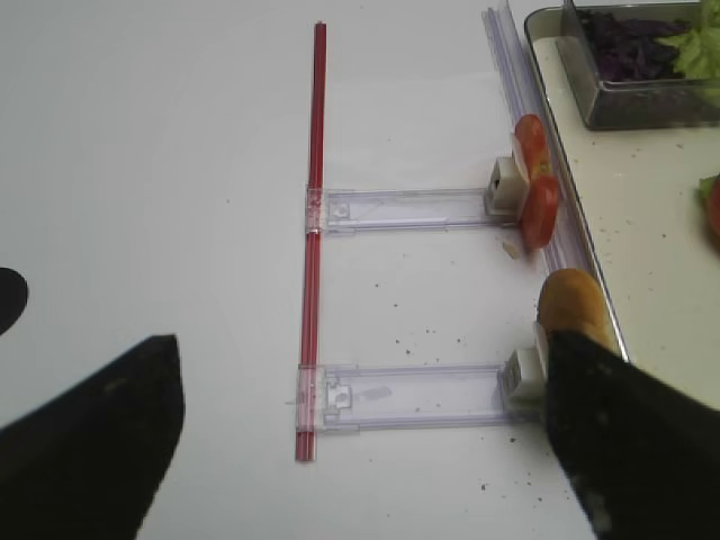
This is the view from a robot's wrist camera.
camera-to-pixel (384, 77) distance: 43 centimetres.
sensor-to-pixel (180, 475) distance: 29 centimetres.
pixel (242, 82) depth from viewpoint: 43 centimetres.
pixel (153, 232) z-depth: 36 centimetres.
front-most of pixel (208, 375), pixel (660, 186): Pixel (208, 375).
